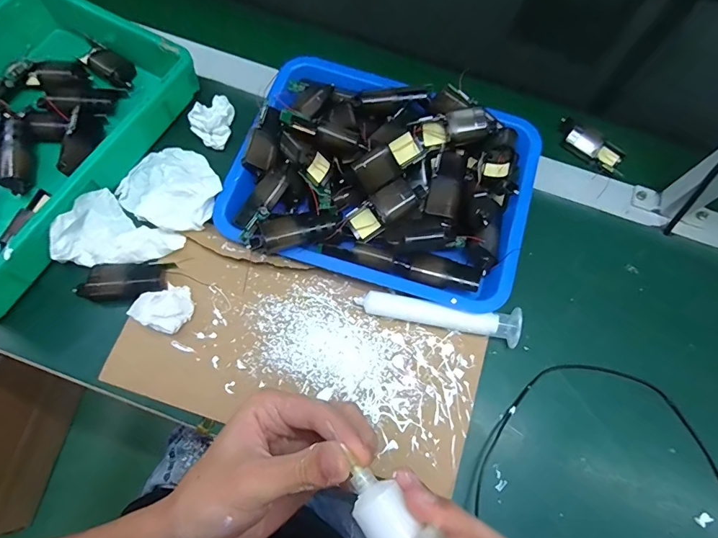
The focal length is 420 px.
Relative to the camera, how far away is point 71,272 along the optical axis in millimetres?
468

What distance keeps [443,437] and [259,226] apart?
0.949ft

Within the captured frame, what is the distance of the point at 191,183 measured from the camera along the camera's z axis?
18.69 inches

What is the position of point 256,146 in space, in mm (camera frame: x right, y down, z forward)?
(-118, -139, 493)

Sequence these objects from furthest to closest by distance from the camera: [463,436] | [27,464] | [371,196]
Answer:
[27,464] → [371,196] → [463,436]

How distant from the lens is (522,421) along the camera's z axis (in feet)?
1.381

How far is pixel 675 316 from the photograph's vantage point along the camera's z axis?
0.485 m

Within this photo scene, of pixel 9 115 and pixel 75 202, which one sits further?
pixel 9 115

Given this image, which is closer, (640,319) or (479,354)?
(479,354)

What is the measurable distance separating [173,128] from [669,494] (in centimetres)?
68.5

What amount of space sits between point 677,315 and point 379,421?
0.369 meters

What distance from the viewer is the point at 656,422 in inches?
17.13

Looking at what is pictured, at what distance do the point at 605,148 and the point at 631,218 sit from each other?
103 millimetres

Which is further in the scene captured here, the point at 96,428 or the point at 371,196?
the point at 96,428

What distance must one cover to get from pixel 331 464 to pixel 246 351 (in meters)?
0.267

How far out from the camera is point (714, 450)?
0.433 m

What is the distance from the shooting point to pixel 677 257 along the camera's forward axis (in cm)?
50.3

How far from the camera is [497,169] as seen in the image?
0.469m

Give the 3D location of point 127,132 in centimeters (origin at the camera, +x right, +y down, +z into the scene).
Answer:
(-25.4, -14.8, 47.2)

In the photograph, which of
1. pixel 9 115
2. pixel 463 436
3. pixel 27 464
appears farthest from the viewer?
pixel 27 464

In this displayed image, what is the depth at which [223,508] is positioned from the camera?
202 mm

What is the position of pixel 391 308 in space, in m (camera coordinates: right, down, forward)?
(0.035, 0.045, 0.453)

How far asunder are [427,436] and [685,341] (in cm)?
32.0
